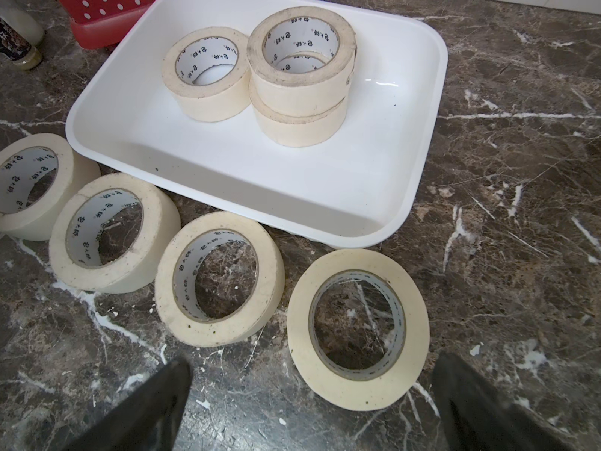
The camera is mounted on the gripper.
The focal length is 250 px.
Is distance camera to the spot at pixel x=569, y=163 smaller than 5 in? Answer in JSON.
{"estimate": false}
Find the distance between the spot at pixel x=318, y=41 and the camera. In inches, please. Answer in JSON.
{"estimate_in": 11.3}
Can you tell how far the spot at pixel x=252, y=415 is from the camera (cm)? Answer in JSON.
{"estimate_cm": 22.7}
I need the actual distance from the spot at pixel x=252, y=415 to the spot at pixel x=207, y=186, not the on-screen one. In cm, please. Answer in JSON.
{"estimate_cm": 22.5}
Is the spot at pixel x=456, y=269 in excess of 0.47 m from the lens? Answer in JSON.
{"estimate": false}
